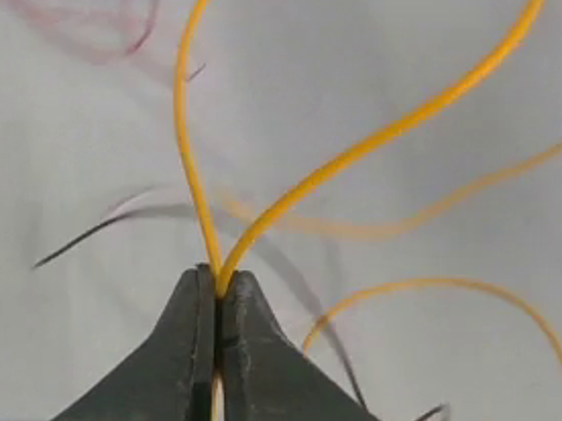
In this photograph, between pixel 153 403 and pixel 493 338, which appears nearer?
pixel 153 403

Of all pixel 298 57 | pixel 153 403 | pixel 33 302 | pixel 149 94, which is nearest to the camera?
pixel 153 403

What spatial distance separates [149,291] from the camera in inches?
13.61

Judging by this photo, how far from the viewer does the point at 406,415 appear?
387mm

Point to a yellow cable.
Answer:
(385, 133)

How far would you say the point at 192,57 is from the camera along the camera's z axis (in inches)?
14.67

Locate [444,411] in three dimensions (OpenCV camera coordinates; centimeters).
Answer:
(7.9, 9.8, 39.6)

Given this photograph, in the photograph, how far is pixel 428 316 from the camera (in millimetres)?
401

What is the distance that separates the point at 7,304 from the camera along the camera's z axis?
0.321 m

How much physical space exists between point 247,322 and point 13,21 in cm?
27.2

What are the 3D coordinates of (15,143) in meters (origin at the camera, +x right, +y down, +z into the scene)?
(-0.114, -0.029, 0.332)

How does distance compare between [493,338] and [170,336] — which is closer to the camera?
[170,336]

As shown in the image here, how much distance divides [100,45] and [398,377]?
210mm

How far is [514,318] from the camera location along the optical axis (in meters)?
0.421

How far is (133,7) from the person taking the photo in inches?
14.36

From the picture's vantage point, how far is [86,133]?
34.6 cm

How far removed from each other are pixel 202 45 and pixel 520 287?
208 millimetres

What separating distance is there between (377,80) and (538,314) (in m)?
0.149
